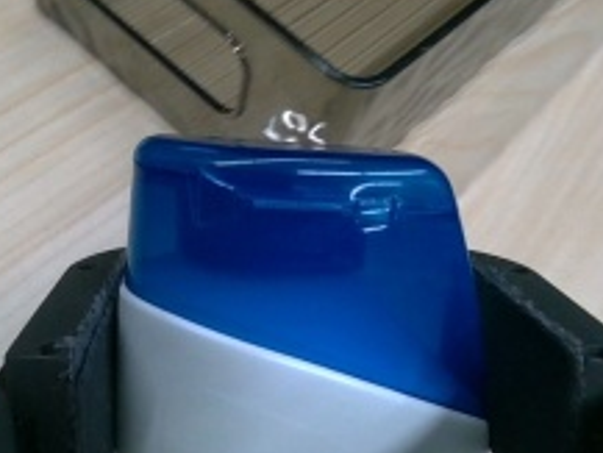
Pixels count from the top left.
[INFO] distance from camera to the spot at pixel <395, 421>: 77 mm.
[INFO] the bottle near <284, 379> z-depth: 74 mm.
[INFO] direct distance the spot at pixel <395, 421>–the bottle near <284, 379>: 16 mm.
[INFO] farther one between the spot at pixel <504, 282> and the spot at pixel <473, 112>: The spot at pixel <473, 112>.
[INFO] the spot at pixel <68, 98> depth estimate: 224 mm.
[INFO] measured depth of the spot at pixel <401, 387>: 79 mm.
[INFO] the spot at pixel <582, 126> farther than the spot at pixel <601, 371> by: 207 mm.
